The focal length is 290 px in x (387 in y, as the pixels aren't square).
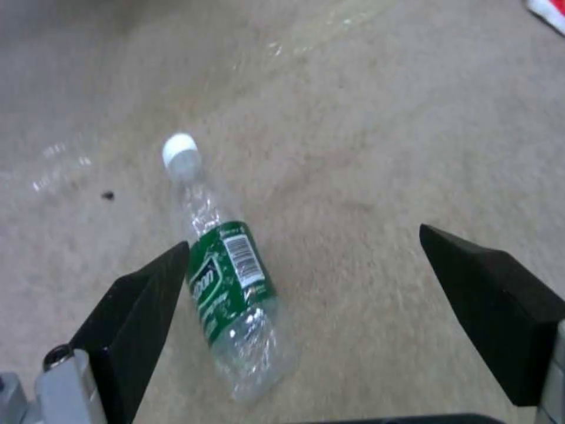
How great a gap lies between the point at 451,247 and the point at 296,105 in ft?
0.810

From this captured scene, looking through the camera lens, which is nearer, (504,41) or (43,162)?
(43,162)

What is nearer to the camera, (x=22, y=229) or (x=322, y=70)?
(x=22, y=229)

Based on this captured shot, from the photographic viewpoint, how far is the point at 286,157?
0.301 metres

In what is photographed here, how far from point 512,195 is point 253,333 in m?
0.291

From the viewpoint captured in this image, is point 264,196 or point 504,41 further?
point 504,41

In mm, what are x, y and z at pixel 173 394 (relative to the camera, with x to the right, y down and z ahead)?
(-81, 105, 217)

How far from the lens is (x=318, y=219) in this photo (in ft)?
0.908

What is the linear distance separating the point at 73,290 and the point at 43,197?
8.2cm

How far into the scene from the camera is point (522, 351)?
7.6 cm

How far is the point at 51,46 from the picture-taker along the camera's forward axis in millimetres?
338

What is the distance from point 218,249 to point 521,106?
379 millimetres

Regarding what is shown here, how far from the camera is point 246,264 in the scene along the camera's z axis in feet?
0.671

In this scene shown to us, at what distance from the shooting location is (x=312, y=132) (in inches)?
12.38

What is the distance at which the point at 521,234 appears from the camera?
0.283 metres

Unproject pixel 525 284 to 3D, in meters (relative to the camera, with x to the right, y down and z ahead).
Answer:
(0.069, 0.016, 0.082)

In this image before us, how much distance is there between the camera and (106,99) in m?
0.315

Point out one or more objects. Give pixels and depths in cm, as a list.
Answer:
- plastic bottle [226,276]: 19.6 cm
